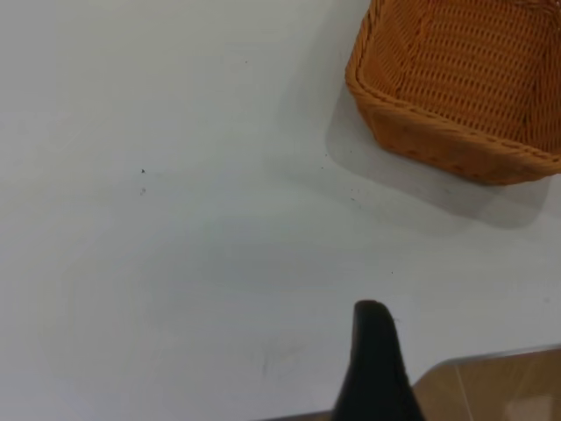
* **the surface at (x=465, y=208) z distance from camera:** 47.9 cm.
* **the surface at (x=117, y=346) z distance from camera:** 42.5 cm.
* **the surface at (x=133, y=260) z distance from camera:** 45.5 cm.
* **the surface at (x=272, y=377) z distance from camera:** 41.4 cm.
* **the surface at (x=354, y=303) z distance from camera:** 43.8 cm.
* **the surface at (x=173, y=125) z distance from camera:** 51.5 cm.
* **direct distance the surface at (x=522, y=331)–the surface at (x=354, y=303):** 13.4 cm.
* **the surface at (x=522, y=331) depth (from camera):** 43.1 cm.
